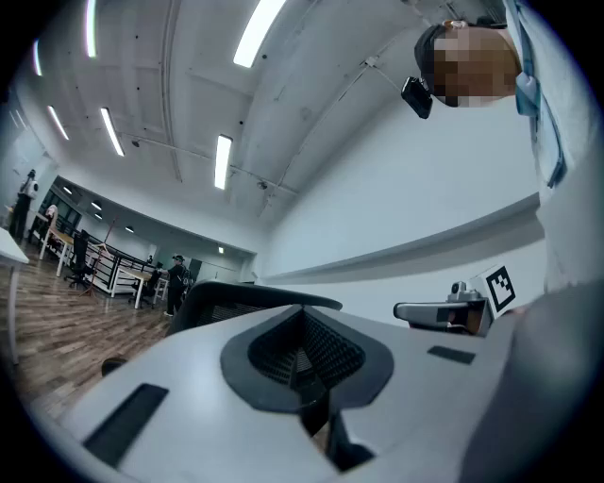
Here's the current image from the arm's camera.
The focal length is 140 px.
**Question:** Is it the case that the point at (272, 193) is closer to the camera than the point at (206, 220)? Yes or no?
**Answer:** yes

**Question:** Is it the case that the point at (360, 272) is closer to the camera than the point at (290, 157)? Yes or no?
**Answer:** yes

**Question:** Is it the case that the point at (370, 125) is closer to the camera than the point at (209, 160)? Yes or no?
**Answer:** yes

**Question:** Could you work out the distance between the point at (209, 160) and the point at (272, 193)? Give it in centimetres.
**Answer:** 165 centimeters

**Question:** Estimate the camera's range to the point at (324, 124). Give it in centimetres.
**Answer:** 168 centimeters

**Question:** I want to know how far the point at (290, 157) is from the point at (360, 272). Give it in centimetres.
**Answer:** 225 centimeters

